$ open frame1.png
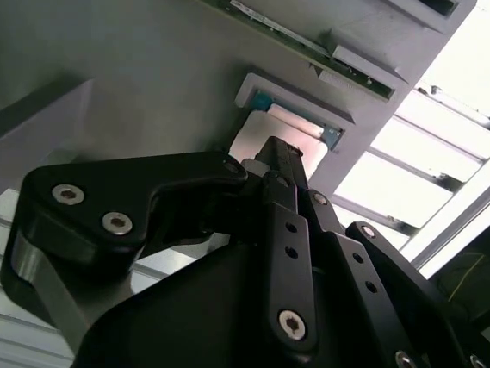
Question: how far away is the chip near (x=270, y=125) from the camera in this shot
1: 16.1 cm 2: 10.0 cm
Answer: 1: 16.1 cm

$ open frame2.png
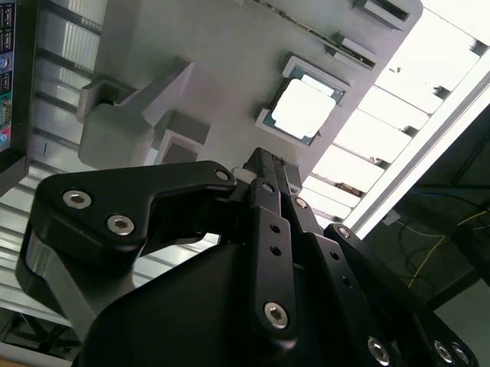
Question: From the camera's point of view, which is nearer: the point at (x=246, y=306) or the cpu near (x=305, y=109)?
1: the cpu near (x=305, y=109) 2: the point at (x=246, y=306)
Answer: 2: the point at (x=246, y=306)

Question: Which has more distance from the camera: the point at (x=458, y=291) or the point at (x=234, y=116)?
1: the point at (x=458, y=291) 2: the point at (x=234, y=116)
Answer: 1: the point at (x=458, y=291)

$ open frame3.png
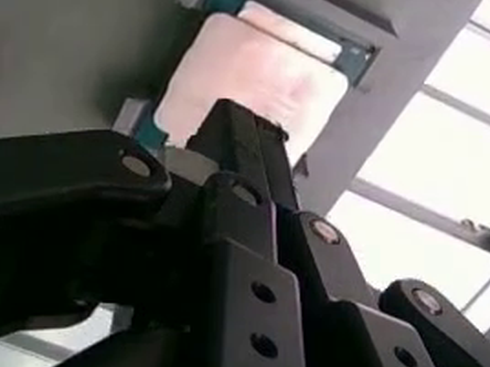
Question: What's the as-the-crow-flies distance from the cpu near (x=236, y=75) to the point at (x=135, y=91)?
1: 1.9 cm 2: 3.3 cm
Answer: 2: 3.3 cm

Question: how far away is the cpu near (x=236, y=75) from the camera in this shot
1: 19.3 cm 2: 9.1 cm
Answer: 1: 19.3 cm

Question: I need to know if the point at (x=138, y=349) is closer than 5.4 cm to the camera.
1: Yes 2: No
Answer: 2: No

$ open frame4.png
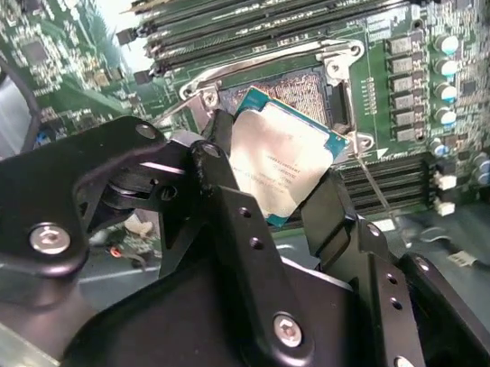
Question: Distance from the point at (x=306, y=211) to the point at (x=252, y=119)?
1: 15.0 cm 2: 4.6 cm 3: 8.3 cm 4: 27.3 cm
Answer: 2: 4.6 cm

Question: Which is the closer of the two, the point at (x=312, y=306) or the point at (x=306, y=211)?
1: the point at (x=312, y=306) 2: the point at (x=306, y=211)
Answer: 1: the point at (x=312, y=306)

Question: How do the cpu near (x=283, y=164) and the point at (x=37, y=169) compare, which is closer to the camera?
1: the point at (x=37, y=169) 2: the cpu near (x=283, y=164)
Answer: 1: the point at (x=37, y=169)

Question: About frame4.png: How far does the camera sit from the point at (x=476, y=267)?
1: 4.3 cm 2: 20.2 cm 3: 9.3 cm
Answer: 2: 20.2 cm

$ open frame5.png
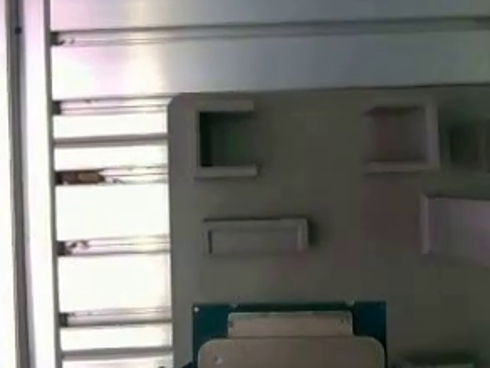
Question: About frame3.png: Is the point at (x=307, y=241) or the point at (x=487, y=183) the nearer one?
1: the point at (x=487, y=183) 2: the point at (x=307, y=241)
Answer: 2: the point at (x=307, y=241)

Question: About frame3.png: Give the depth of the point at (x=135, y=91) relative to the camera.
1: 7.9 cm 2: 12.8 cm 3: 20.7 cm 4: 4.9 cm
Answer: 3: 20.7 cm

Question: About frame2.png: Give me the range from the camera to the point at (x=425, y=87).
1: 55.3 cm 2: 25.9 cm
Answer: 2: 25.9 cm

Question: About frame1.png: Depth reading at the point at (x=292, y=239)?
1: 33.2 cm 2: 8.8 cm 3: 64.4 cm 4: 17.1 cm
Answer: 2: 8.8 cm

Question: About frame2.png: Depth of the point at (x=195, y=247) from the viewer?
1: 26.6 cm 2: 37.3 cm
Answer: 2: 37.3 cm

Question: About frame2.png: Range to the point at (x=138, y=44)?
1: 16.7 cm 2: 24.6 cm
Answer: 2: 24.6 cm

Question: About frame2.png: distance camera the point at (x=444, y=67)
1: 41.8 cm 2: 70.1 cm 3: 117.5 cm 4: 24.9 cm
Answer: 4: 24.9 cm

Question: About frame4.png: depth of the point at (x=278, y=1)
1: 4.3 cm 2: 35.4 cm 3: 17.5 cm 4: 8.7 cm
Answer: 3: 17.5 cm

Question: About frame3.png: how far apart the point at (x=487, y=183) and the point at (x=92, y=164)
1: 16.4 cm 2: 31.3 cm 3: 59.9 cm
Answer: 1: 16.4 cm

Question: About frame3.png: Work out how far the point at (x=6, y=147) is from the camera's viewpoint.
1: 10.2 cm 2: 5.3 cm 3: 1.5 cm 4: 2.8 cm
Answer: 1: 10.2 cm

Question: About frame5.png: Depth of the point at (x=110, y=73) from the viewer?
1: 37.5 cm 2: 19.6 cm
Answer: 1: 37.5 cm

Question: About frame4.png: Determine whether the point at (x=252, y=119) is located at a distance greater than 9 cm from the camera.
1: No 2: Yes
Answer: 2: Yes

